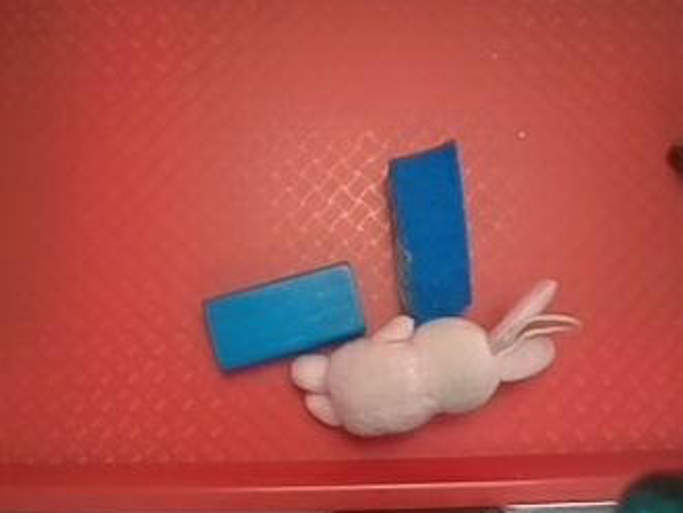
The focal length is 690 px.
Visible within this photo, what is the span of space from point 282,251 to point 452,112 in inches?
3.67

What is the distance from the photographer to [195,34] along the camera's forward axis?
303mm

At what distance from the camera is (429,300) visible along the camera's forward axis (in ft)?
0.861

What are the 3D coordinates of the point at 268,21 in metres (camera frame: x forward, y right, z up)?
(0.304, -0.032, 0.101)

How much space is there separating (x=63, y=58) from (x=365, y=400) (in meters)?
0.196

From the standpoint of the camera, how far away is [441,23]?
304mm

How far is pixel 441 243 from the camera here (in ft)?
0.870

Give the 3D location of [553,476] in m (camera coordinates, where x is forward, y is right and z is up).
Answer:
(0.261, 0.084, -0.087)

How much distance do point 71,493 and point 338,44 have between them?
0.706 ft

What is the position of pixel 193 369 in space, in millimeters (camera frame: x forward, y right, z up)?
(279, -61, -46)

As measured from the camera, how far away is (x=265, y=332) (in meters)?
0.271

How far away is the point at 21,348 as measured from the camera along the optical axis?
28.1 cm

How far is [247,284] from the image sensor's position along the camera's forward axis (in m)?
0.285

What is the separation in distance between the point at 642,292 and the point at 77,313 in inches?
9.34

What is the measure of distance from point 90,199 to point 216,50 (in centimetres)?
8.3

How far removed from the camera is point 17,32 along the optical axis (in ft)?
1.000

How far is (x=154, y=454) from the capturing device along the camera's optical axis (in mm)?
274

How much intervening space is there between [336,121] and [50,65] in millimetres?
125
